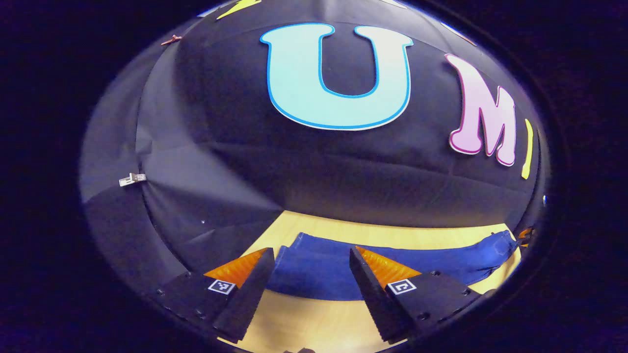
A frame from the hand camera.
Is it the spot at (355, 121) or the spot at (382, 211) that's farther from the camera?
The spot at (382, 211).

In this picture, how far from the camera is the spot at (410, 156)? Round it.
33 cm.

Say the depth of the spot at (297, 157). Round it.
43 cm.

